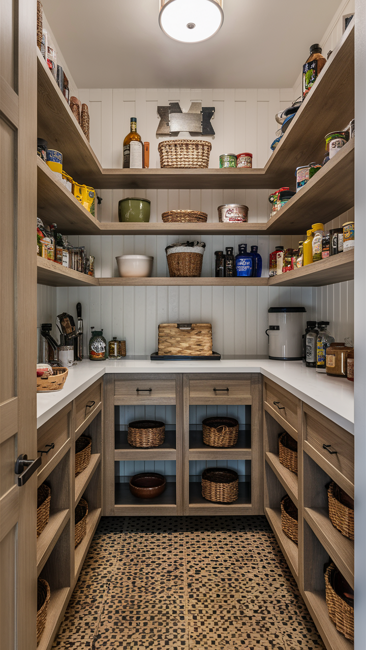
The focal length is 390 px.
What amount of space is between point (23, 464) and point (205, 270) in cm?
219

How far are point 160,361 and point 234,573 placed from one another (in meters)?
1.23

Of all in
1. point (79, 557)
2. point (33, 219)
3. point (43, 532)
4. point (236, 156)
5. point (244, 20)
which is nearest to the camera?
point (33, 219)

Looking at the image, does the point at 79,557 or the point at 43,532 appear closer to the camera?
the point at 43,532

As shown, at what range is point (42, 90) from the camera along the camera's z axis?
1565 mm

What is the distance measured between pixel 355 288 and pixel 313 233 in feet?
3.31

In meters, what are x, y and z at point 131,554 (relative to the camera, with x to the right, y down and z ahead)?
(-0.26, 1.17, 1.97)

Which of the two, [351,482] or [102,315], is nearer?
[351,482]

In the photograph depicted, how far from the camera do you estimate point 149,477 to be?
258cm

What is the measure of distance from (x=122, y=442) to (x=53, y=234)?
4.50ft

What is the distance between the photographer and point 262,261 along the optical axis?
291 centimetres

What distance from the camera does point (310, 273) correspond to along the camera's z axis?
1.84 meters

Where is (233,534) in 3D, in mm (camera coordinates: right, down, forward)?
(281, 1176, 2176)

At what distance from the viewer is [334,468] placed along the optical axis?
48.7 inches

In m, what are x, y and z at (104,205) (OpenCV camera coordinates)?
(-0.59, -0.89, 2.91)

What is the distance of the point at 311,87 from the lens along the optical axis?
1664 mm

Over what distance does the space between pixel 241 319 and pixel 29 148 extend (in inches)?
84.0

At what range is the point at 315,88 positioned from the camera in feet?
5.28

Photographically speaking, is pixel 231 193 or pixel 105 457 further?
pixel 231 193

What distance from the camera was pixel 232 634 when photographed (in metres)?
1.47

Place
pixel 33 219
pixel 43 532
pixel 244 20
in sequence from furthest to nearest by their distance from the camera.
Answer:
pixel 244 20, pixel 43 532, pixel 33 219

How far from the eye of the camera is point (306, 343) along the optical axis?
2.28 metres

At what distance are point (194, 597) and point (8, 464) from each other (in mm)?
1273
